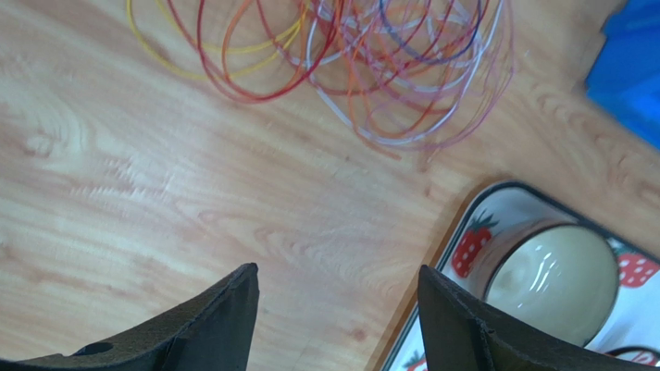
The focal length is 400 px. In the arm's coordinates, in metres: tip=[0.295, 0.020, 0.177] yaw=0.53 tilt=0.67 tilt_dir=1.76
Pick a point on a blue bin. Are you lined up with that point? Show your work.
Blue bin: at (658, 78)
Spot straight below the gripper: (283, 195)
Offset right in the picture ≈ 0.255 m
Offset up in the picture ≈ 0.088 m
Picture right, in the arm's axes = (cos(yaw), sin(yaw)) = (cos(0.53), sin(0.53)) = (0.863, 0.506)
Picture up, in the arm's axes = (-sin(yaw), cos(yaw)) = (-0.506, 0.863)
Move = offset right × picture right + offset up × picture up = 0.255 × (0.863, 0.506) + 0.088 × (-0.506, 0.863) = (0.176, 0.205) m
New position = tip + move = (0.295, 0.020) + (0.176, 0.205) = (0.471, 0.225) m
Length of the move = √(0.176² + 0.205²) = 0.270 m
Lined up (within 0.02 m)? 0.270 ≥ 0.02, so no
